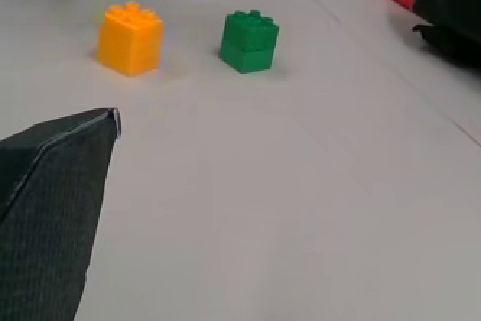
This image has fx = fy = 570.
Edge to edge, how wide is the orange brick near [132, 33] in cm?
4.2cm
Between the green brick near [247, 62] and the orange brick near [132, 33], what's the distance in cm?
9.3cm
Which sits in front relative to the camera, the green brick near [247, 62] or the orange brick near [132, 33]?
the orange brick
